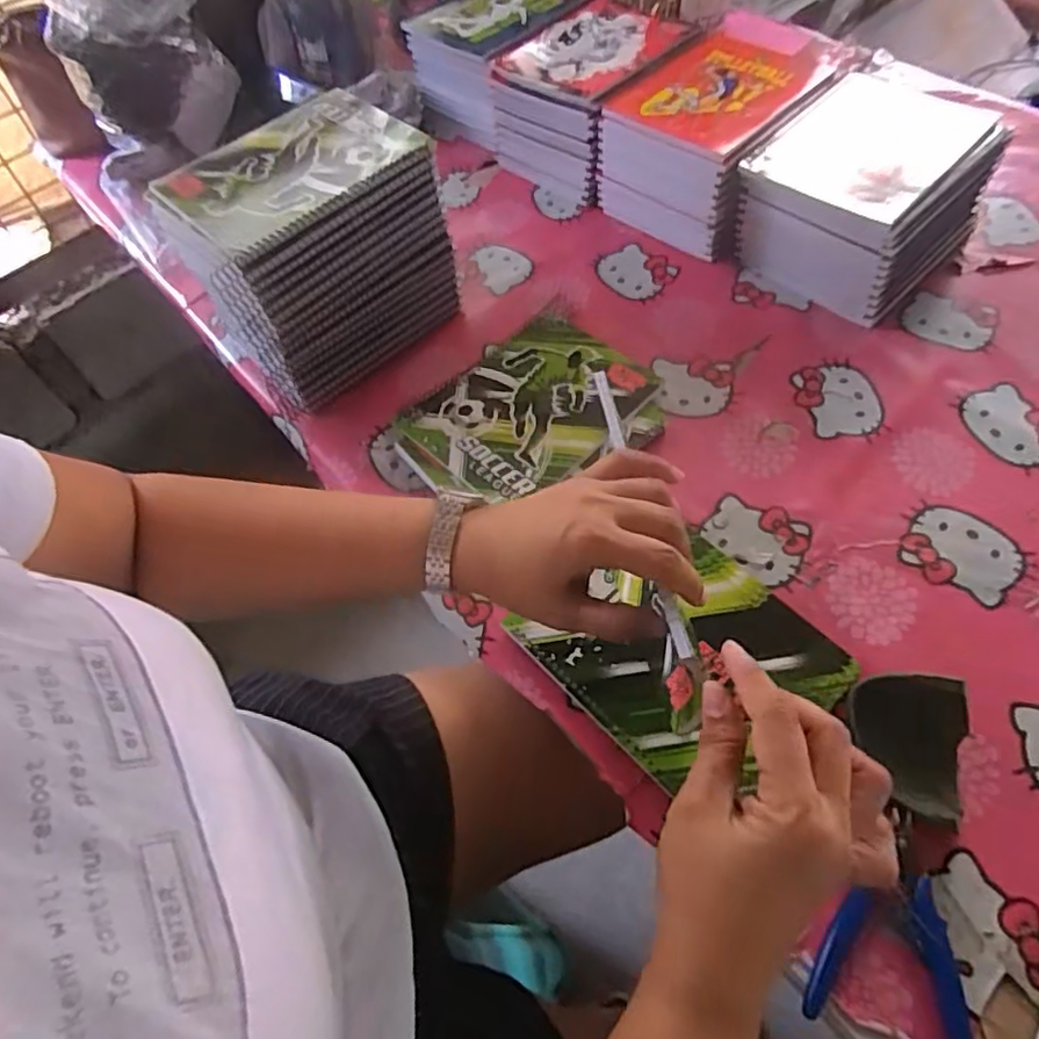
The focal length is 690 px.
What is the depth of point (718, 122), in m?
0.684
